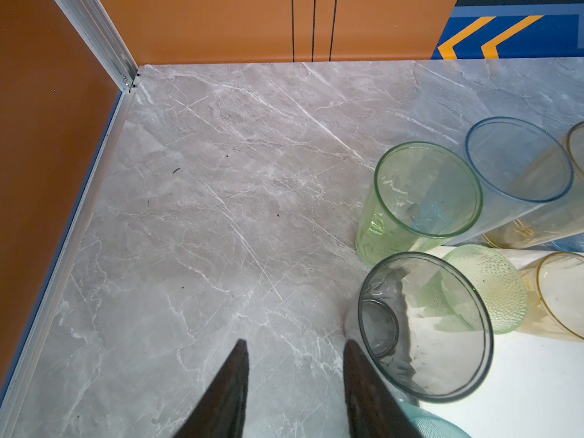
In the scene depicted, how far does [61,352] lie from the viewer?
28.5 centimetres

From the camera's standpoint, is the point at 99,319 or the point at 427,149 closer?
the point at 427,149

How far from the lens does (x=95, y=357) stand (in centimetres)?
28.2

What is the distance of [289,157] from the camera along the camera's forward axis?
0.379 meters

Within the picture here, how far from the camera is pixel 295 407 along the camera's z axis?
25.6 centimetres

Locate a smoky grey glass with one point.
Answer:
(425,326)

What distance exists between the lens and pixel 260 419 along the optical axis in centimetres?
25.4

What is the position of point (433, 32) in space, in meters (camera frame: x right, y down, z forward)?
(0.263, -0.323, 0.444)

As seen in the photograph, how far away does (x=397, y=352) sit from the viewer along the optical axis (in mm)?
254

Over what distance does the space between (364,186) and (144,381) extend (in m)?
0.347

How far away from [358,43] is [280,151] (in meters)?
0.273

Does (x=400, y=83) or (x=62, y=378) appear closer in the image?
(x=62, y=378)

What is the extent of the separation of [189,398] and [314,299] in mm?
162

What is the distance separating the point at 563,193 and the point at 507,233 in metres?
0.116

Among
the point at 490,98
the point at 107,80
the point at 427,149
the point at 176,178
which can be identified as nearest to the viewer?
the point at 427,149

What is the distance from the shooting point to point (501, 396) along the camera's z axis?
251mm

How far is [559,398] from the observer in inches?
9.76

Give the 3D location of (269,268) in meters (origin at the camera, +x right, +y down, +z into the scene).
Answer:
(-0.028, 0.058, 0.313)
